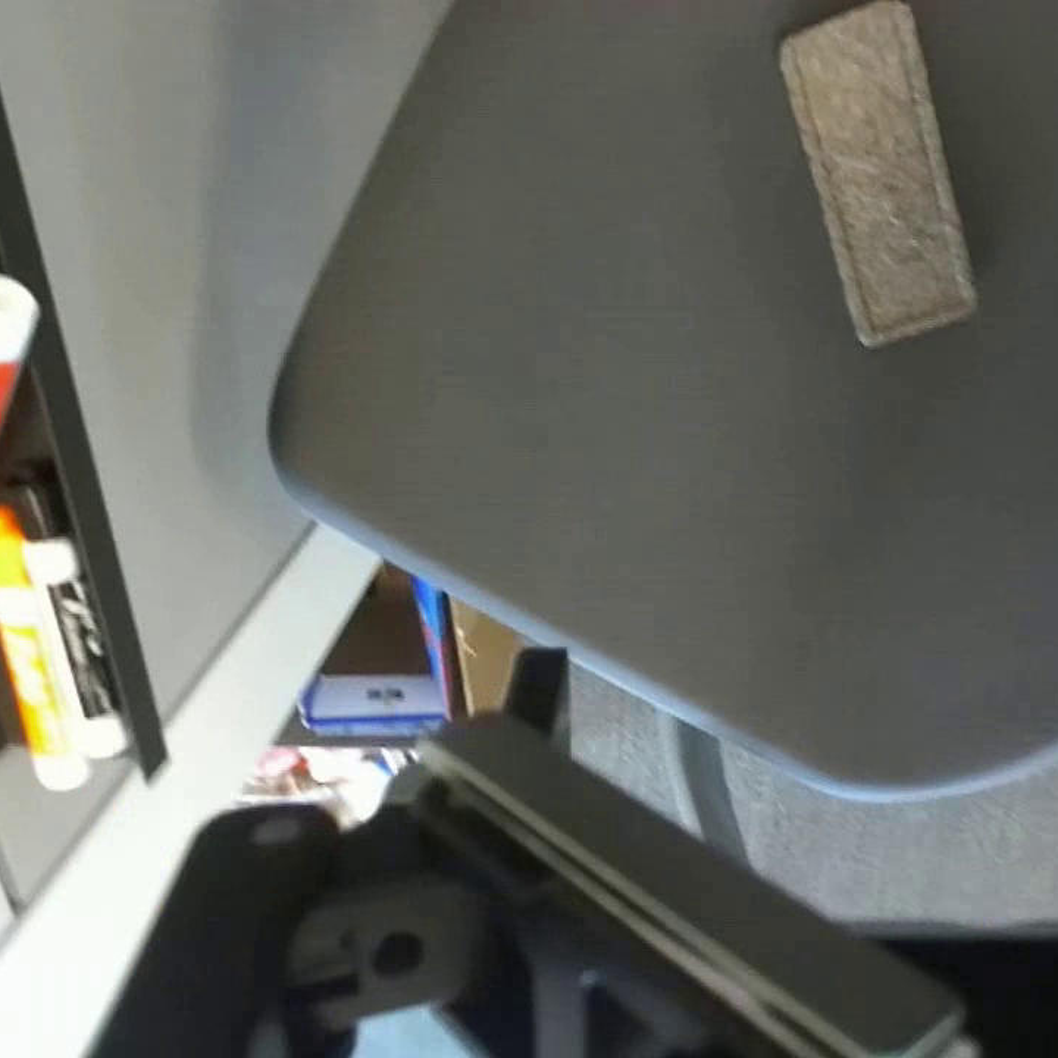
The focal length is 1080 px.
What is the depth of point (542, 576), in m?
0.556
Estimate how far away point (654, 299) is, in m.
0.487
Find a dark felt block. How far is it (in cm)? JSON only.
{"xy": [880, 169], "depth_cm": 44.1}
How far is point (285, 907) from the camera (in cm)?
9.0
